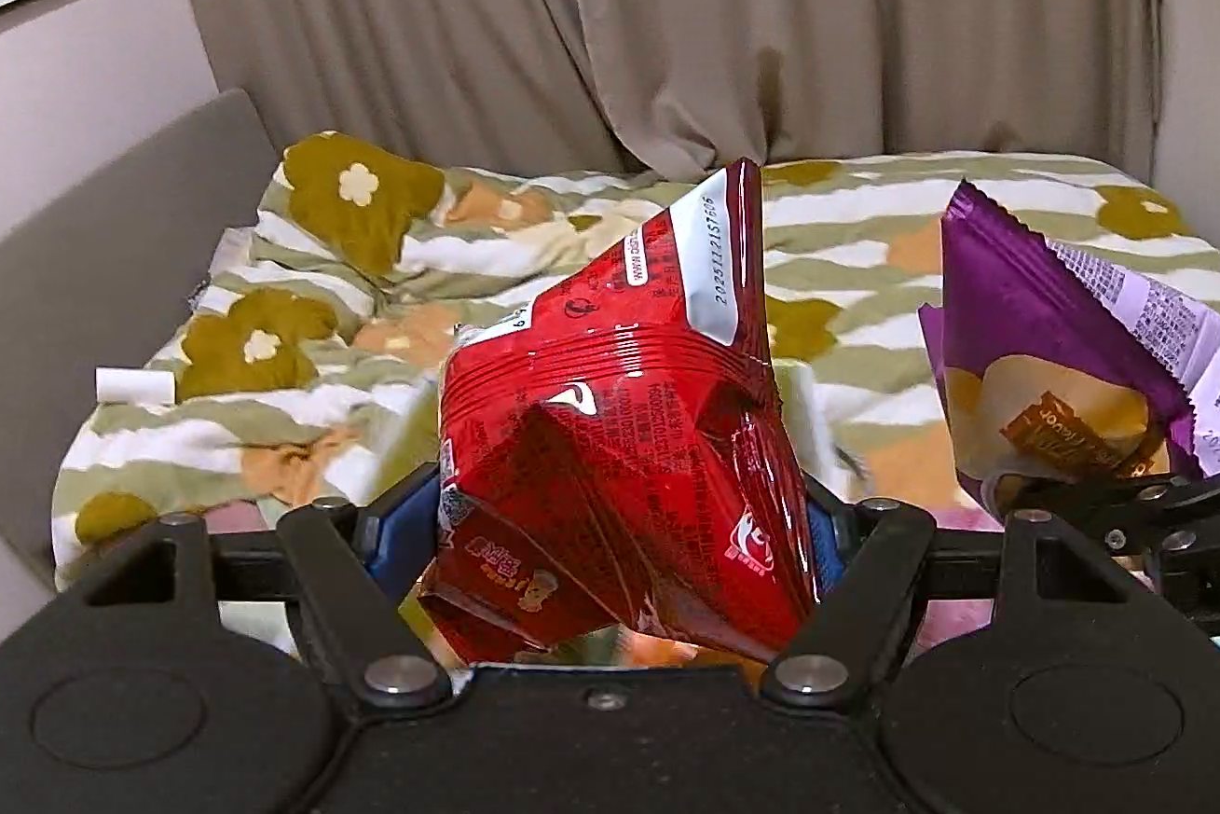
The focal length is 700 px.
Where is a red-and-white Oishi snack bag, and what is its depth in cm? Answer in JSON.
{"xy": [620, 474], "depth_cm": 11.4}
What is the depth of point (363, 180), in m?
1.171
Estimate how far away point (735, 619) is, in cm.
11.1
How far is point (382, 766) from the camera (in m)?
0.048
